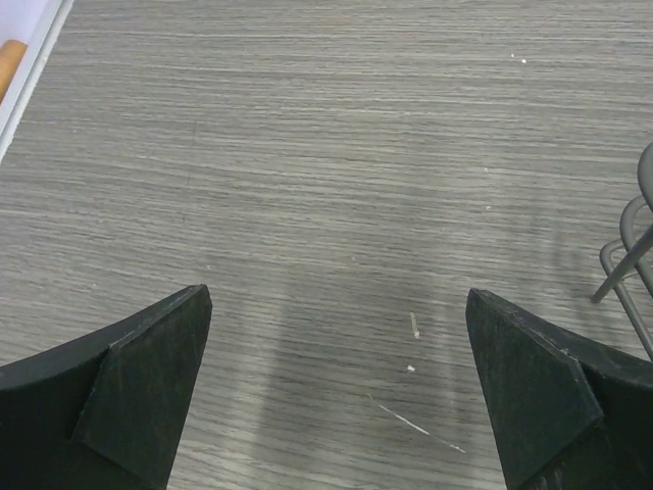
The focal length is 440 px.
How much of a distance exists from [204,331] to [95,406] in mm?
64

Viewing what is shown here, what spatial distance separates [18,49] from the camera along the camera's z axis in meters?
0.331

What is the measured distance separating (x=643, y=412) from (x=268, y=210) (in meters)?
0.177

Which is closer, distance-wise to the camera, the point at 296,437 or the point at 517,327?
the point at 517,327

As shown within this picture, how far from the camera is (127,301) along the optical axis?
0.708ft

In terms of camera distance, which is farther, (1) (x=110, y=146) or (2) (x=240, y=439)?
(1) (x=110, y=146)

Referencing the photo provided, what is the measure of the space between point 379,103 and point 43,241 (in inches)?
7.52

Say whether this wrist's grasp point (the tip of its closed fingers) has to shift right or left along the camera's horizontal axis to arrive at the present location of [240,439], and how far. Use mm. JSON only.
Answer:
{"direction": "left", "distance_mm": 39}

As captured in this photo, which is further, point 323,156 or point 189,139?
point 189,139

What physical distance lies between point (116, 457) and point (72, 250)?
0.561 ft

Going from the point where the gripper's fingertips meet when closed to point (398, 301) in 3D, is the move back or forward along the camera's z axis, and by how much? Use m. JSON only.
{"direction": "forward", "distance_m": 0.040}

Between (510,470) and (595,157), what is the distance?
149 mm

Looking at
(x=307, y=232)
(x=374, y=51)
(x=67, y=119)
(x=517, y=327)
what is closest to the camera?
(x=517, y=327)

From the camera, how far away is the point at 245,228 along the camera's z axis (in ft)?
0.710

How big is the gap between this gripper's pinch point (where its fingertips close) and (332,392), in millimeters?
54

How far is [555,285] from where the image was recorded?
0.179m

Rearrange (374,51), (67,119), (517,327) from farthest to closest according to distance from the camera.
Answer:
(67,119) > (374,51) > (517,327)

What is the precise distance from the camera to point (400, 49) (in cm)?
23.4

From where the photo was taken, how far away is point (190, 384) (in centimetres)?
13.4

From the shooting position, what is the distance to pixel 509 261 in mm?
186

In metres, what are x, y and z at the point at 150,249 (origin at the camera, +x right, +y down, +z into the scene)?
(-0.087, 0.002, 0.223)

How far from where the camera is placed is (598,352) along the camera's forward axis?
0.292ft

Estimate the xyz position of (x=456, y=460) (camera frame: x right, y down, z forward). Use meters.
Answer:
(0.050, 0.082, 0.165)

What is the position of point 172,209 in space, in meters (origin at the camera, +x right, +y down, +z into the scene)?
(-0.078, -0.018, 0.228)

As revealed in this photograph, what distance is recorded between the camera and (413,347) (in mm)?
182

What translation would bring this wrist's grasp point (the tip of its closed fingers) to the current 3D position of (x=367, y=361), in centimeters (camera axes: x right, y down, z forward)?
(1.4, 3.0, 3.5)

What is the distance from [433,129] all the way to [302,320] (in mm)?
112
